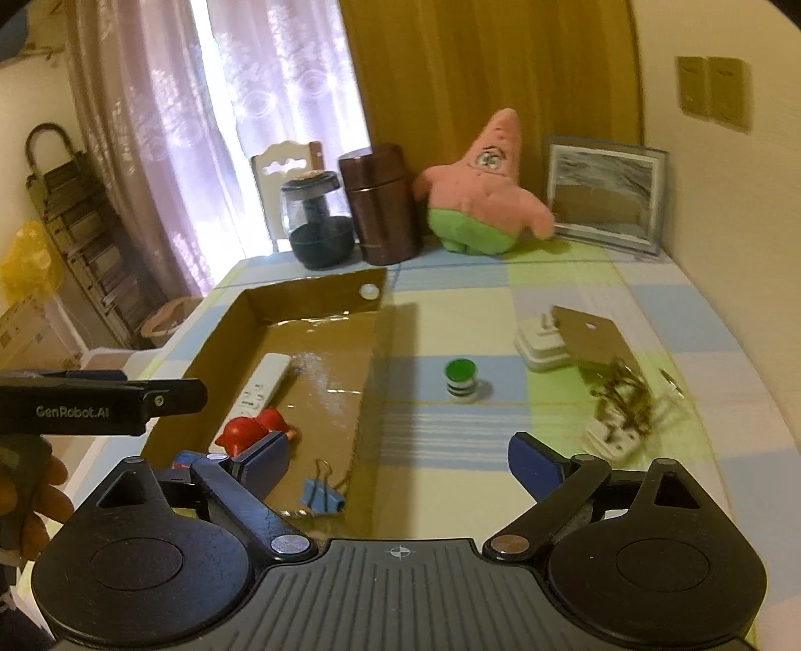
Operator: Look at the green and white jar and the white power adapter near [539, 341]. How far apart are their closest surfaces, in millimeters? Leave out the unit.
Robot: 58
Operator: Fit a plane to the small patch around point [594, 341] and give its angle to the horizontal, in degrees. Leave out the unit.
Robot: 19
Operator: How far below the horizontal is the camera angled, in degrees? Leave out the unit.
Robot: 35
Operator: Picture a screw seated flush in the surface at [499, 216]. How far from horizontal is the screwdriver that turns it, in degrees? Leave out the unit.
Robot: 9
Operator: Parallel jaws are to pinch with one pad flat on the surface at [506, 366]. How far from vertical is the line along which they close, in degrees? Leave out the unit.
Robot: 0
